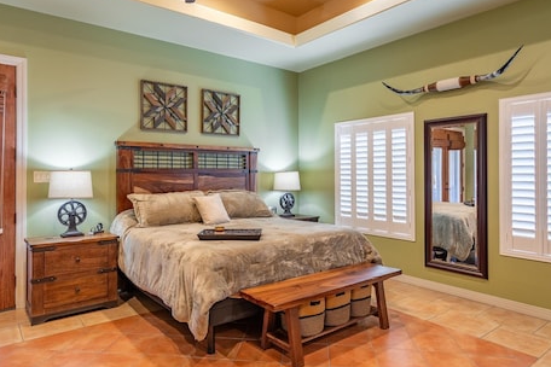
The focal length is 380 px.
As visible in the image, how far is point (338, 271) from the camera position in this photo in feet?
10.8

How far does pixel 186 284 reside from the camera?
2738 millimetres

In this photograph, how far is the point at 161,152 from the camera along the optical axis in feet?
15.0

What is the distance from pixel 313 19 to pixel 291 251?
128 inches

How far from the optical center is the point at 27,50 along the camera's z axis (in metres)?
3.68

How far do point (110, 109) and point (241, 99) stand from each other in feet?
5.90

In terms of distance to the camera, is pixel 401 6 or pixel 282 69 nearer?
pixel 401 6

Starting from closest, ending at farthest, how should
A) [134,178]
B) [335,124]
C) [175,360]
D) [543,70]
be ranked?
[175,360] → [543,70] → [134,178] → [335,124]

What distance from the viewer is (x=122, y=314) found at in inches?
141

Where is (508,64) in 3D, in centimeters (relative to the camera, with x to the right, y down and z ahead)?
(219, -113, 364)

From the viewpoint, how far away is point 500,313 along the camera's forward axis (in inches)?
145

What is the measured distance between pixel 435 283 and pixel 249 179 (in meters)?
2.64

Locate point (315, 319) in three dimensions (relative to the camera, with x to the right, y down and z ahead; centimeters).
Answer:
(29, 100, 286)

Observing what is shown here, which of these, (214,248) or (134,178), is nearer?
(214,248)

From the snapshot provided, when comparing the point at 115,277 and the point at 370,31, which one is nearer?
the point at 115,277

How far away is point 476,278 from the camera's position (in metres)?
4.02

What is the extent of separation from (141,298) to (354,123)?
3367 millimetres

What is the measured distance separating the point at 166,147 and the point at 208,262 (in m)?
2.25

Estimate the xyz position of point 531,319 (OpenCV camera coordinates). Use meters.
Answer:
(2.29, 1.22, 3.54)

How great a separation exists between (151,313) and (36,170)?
71.9 inches

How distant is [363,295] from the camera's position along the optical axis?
3.24m

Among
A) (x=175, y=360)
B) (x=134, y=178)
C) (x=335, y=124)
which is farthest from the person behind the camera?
(x=335, y=124)

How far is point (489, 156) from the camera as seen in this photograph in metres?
3.87
